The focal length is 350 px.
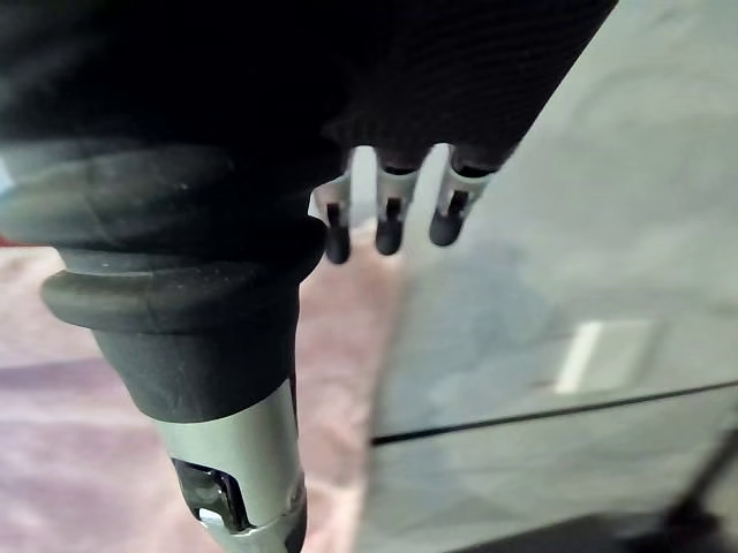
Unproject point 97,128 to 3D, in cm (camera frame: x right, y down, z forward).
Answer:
(-3.0, -1.9, 4.0)

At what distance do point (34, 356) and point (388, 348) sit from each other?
10.70 inches

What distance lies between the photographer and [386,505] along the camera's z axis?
1.398 feet

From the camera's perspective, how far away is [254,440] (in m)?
0.08

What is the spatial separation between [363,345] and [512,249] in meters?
0.17

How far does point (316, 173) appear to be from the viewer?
2.24 inches

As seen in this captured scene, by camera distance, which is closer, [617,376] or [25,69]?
[25,69]

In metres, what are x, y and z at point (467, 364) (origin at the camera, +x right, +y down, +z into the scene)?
(0.115, 0.080, 0.375)

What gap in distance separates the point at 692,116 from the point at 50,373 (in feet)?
1.94

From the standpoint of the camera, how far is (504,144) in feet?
0.28

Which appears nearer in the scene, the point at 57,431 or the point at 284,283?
the point at 284,283

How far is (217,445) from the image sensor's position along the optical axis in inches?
2.85

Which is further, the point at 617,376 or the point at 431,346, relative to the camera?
the point at 617,376

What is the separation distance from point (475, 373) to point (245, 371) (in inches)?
14.14

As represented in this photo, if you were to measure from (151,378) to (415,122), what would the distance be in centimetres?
7.0

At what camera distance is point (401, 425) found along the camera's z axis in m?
0.38

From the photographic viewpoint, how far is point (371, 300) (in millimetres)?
309

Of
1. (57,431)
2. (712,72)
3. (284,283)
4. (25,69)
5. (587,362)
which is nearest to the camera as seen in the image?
(25,69)

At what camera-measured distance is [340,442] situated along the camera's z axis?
0.36 m

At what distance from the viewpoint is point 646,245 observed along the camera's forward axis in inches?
15.12

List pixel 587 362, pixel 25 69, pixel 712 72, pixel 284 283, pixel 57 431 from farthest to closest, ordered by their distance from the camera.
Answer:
pixel 587 362 > pixel 712 72 > pixel 57 431 > pixel 284 283 > pixel 25 69

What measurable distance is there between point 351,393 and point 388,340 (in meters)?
0.07

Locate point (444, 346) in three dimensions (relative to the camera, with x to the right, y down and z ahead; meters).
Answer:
(0.086, 0.057, 0.355)
